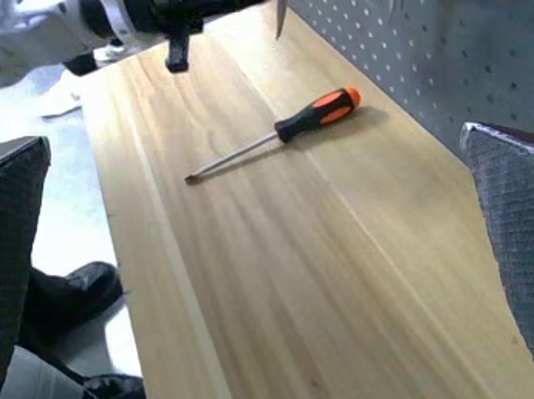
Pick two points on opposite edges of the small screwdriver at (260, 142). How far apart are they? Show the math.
True size ≈ 17.7 cm
Edges: (186, 180), (358, 94)
Size in the image = √((358 − 186)² + (180 − 94)²) = 192 px
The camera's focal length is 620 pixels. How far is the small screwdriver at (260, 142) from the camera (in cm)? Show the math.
Depth = focal length × true size / size in the image = 620 × 17.7 / 192 = 57.2 cm
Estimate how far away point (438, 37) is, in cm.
44.3
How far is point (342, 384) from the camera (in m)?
0.364
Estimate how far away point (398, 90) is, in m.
0.552
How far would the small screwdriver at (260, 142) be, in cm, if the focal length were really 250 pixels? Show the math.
Depth = focal length × true size / size in the image = 250 × 17.7 / 192 = 23.0 cm
